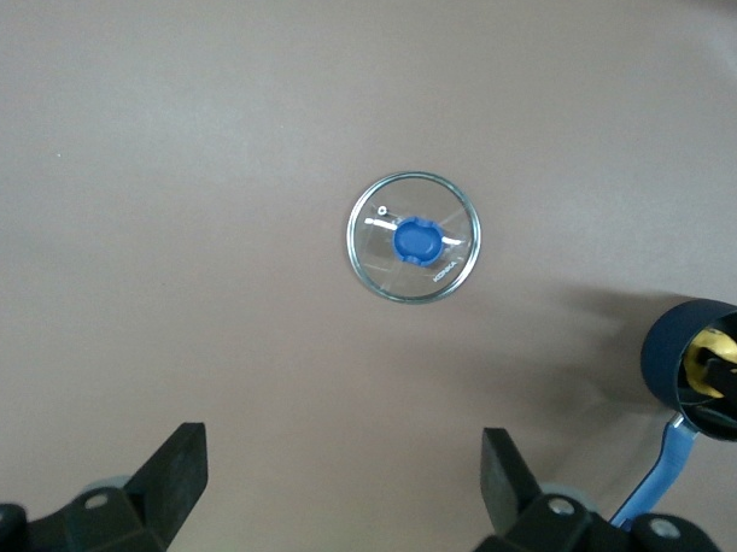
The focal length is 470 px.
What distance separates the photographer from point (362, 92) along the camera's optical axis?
589 millimetres

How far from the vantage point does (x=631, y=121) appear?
0.59 metres

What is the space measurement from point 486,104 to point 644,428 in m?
0.50

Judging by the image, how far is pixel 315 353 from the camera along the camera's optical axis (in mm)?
638

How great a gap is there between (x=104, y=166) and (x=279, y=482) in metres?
0.49

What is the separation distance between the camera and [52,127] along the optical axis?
0.59m

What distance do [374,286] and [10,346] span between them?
50.2cm

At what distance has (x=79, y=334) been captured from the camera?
63.3cm

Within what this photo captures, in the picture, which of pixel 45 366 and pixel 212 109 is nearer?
pixel 212 109

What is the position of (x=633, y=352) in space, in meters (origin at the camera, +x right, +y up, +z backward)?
(0.368, -0.106, -0.639)

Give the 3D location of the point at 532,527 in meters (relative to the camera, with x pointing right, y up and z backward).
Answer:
(0.035, -0.053, -0.097)

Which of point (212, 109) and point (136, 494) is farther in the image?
point (212, 109)

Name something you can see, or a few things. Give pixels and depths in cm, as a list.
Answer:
- pot (666, 346): 58.5 cm
- lid (413, 236): 55.9 cm

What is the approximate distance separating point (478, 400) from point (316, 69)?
19.26 inches

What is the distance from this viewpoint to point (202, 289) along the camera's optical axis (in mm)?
625

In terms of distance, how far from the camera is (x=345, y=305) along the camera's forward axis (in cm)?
62.8

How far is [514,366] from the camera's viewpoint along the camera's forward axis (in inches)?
25.26

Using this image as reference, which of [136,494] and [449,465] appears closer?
[136,494]
